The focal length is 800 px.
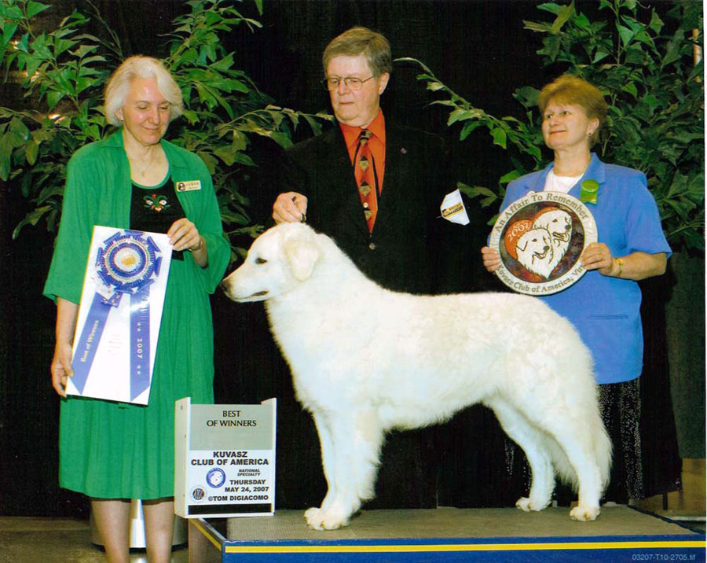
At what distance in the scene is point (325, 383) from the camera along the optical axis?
2846 millimetres

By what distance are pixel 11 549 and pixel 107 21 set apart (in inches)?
107

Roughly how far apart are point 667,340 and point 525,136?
1419mm

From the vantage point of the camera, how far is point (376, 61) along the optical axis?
10.2 ft

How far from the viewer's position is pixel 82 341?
2857 millimetres

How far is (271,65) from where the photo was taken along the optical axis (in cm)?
385

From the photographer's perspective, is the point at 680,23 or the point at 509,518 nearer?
the point at 509,518

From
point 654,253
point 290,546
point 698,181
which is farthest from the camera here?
point 698,181

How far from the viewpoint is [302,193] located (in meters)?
3.25

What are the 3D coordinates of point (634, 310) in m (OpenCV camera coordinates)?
(1.12, 0.12, 3.18)

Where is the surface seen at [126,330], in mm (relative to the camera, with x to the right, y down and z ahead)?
(-831, 179, 2908)

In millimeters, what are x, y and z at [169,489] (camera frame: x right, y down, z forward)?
(-692, 780, 2990)

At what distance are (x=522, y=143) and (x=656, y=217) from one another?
0.86 metres

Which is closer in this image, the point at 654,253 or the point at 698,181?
the point at 654,253

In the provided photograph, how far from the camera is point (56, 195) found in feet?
13.1

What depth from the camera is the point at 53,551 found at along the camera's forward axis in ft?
13.5

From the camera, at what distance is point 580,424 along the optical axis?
2955 mm

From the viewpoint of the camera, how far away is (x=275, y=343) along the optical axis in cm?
336

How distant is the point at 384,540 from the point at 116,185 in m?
1.59

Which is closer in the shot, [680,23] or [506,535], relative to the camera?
[506,535]

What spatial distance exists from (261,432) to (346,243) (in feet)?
2.69

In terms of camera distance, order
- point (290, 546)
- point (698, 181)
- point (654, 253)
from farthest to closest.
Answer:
point (698, 181)
point (654, 253)
point (290, 546)

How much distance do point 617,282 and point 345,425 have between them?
1240 millimetres
